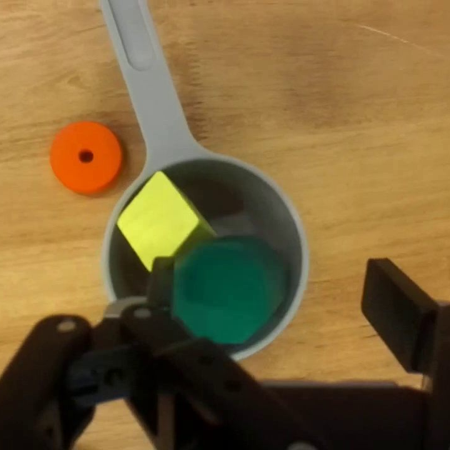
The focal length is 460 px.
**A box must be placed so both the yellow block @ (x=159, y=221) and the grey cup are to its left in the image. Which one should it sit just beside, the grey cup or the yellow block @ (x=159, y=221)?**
The grey cup

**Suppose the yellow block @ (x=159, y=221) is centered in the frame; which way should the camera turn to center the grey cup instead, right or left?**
Right

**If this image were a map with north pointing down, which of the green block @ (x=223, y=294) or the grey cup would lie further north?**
The green block

